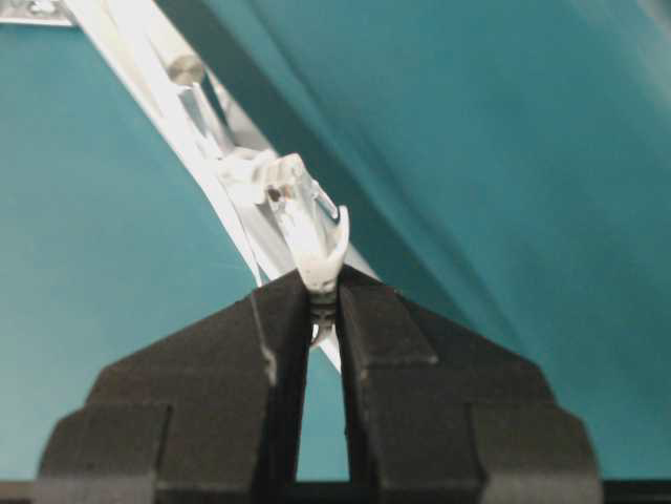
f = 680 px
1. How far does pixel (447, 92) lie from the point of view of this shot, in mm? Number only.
292
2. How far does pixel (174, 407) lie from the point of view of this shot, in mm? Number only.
77
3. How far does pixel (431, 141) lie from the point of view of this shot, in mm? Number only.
286
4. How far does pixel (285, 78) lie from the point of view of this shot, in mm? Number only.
300
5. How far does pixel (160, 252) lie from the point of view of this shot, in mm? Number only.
278
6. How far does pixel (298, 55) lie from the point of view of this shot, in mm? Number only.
303
